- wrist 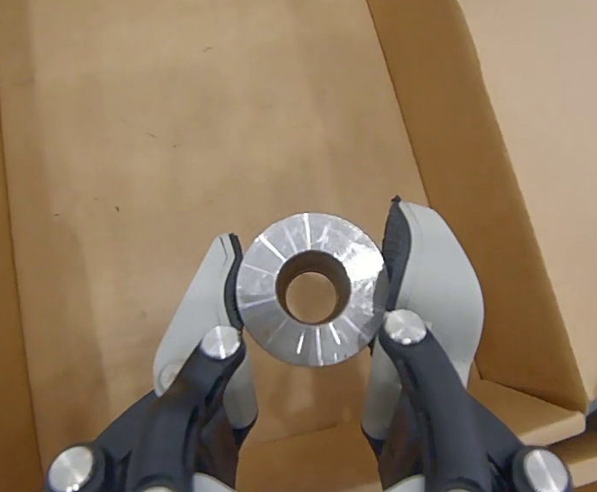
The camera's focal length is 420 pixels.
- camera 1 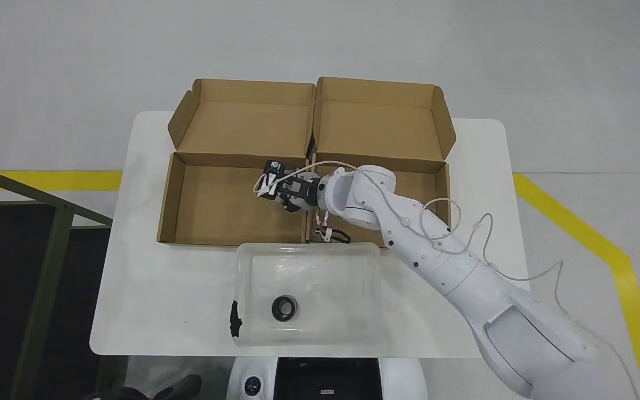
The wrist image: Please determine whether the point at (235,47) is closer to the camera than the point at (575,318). No.
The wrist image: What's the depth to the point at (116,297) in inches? 7.8
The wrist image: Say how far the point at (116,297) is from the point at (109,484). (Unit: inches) 5.4
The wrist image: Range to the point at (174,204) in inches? 8.1
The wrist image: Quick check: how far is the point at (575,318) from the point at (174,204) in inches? 7.1
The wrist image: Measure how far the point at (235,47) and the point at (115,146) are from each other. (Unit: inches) 3.2
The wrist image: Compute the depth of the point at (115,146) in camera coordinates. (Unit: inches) 8.3
